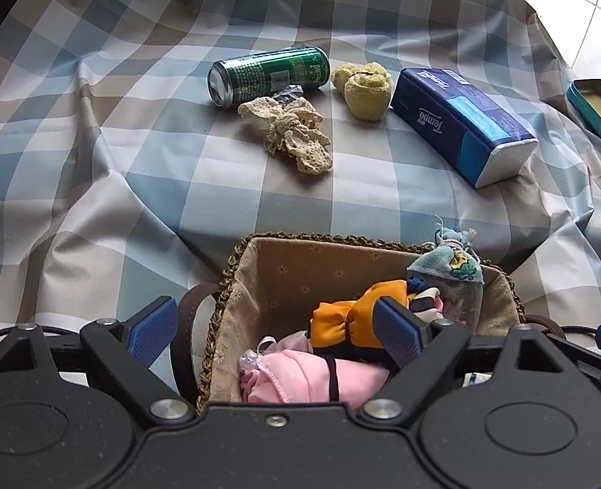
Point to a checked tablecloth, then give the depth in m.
(177, 173), 0.32 meters
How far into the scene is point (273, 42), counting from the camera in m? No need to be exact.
0.54
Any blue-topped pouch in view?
Yes.
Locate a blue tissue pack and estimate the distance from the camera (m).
(464, 124), 0.34 meters
